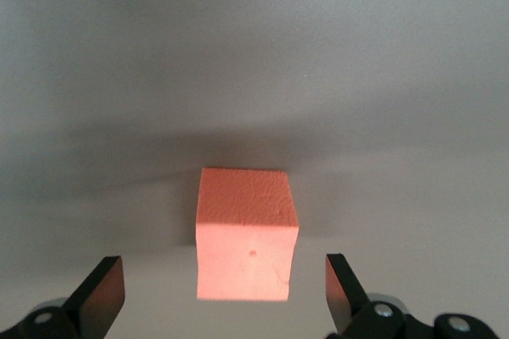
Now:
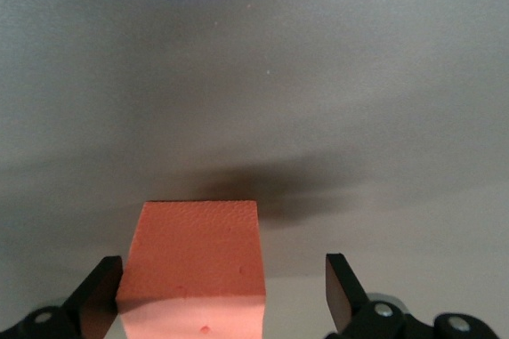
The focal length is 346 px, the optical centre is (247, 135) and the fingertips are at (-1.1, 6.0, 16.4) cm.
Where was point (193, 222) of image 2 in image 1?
[241, 182]
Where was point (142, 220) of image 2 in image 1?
[204, 178]
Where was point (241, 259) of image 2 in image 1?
[279, 206]
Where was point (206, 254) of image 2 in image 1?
[256, 200]
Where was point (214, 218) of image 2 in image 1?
[256, 180]
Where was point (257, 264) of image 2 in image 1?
[291, 210]
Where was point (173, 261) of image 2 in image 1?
[233, 203]
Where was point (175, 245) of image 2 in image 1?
[232, 194]
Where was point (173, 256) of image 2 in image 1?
[232, 201]
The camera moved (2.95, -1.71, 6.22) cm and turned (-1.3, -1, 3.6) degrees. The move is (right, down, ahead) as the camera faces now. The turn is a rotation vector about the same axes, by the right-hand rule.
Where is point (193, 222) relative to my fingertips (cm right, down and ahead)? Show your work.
In image 1: (241, 182)
Lens distortion: small
With the camera's turn undone = (241, 182) rotated by (1.3, 1, -3.6) degrees = (250, 174)
Shift in x = 250 - 193 = 57 px
Pixels from centre = 250 - 247 = 3 px
Depth = (focal length * move right - pixels from centre * move ahead) / shift = (346 * 2.95 - 3 * 6.22) / 57 = (1020.7 - 18.66) / 57 = 1002.04 / 57 = 17.6 cm
Right of the camera = (x - centre x) * depth / focal length = (193 - 247) * 17.6 / 346 = -2.7 cm
Down from the camera = (y - centre y) * depth / focal length = (222 - 135) * 17.6 / 346 = 4.4 cm
From the fingertips = (right, down, depth) - fingertips = (-2.7, 4.4, 17.6) - (-1.1, 6.0, 16.4) = (-1.6, -1.6, 1.2) cm
Between the fingers? maybe
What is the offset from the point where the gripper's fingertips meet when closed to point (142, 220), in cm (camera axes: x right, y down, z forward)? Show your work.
In image 1: (204, 178)
Lens distortion: small
With the camera's turn undone = (204, 178) rotated by (1.3, 1, -3.6) degrees = (213, 172)
Shift in x = 213 - 142 = 71 px
Pixels from centre = 213 - 247 = -34 px
Depth = (focal length * move right - pixels from centre * move ahead) / shift = (346 * 2.95 - (-34) * 6.22) / 71 = (1020.7 - (-211.48)) / 71 = 1232.18 / 71 = 17.4 cm
Right of the camera = (x - centre x) * depth / focal length = (142 - 247) * 17.4 / 346 = -5.3 cm
Down from the camera = (y - centre y) * depth / focal length = (220 - 135) * 17.4 / 346 = 4.3 cm
From the fingertips = (right, down, depth) - fingertips = (-5.3, 4.3, 17.4) - (-1.1, 6.0, 16.4) = (-4.2, -1.7, 1.0) cm
Between the fingers? maybe
